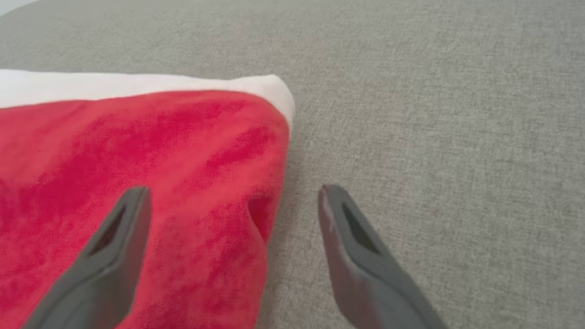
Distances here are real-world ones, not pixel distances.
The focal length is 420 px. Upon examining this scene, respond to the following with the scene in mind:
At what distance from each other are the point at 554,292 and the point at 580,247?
0.051 feet

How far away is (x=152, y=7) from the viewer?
0.990 ft

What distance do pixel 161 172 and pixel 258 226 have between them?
1.49 inches

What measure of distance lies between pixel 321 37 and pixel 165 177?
0.12m

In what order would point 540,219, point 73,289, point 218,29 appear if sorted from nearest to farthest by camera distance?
point 73,289
point 540,219
point 218,29

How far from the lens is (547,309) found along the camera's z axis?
11.0cm

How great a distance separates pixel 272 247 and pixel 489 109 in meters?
0.09

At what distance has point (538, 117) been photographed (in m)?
0.15

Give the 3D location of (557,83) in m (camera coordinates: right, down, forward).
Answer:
(0.094, -0.028, 0.162)

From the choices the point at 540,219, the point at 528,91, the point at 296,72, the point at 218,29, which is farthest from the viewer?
the point at 218,29

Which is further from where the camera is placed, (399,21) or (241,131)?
(399,21)

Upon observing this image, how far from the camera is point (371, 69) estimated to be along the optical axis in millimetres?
192

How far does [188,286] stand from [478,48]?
151 millimetres

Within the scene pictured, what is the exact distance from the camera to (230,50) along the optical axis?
0.762ft

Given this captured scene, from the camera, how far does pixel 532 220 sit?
12.6 cm

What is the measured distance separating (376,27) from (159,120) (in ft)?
0.41

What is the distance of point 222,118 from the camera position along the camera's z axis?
14.4 cm

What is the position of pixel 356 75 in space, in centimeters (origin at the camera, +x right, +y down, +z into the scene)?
(2.7, -3.8, 19.0)

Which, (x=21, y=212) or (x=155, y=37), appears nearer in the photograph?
(x=21, y=212)

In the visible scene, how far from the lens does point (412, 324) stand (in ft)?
0.23

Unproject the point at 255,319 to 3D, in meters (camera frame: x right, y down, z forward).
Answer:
(-0.011, 0.046, 0.121)

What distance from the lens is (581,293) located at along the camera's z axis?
0.11m

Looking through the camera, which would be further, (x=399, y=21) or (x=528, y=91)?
(x=399, y=21)
